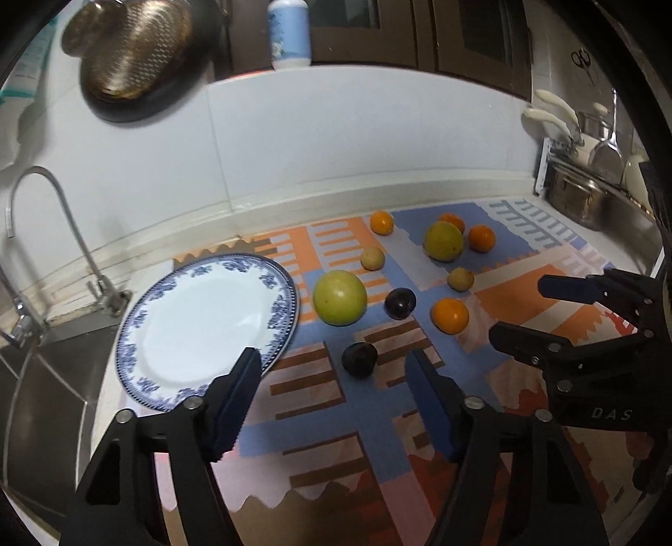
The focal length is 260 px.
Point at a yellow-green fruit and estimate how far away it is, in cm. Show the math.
Location: (339, 294)
Opposite edges: (312, 298), (367, 298)
Apparent span = 367 - 312 = 55 px
Actual span ≈ 4.8 cm
Distance = focal length · actual span / apparent span = 260 · 4.8 / 55 = 22.7 cm
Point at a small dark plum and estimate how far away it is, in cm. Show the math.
Location: (360, 357)
Opposite edges: (352, 375), (365, 342)
Apparent span = √((365 - 352)² + (375 - 342)²) = 35 px
Actual span ≈ 2.7 cm
Distance = focal length · actual span / apparent span = 260 · 2.7 / 35 = 20.1 cm
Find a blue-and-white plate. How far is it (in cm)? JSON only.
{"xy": [185, 334], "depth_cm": 23.5}
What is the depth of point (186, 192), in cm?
32.9
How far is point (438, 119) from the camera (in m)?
0.361
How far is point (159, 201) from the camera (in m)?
0.321
